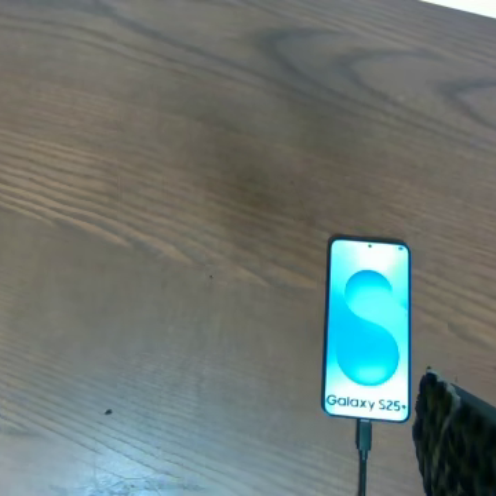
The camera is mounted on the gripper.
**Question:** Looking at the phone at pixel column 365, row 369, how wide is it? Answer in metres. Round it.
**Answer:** 0.08

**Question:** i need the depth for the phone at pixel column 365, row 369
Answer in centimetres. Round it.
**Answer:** 39

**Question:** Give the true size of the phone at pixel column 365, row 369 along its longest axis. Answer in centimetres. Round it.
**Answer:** 16

